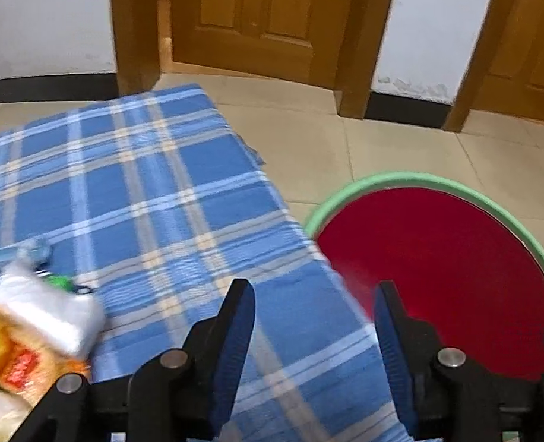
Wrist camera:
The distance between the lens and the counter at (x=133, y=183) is eleven inches.
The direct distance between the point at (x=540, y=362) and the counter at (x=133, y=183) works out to fourteen inches.
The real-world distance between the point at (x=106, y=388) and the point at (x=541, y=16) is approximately seventy-four inches.
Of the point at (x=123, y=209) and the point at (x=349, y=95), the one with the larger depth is the point at (x=349, y=95).
